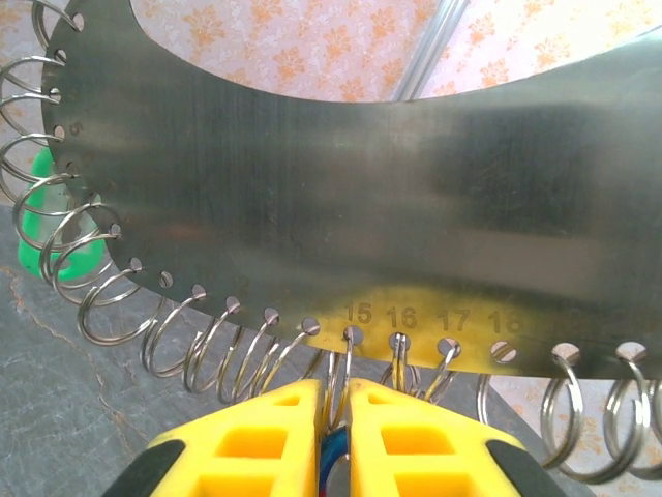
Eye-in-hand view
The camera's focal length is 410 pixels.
What's the z-distance of the point at (435,78) from the camera?
a. 39.5 centimeters
b. 77.7 centimeters
c. 152.6 centimeters
d. 20.1 centimeters
b

In this picture, how far from the camera is the point at (317,28)?
a. 64.6 centimeters
b. 115.9 centimeters
a

Taking depth into account, what's the distance between the point at (485,439) and the point at (317,28)?
a. 135.3 centimeters
b. 69.7 centimeters
b

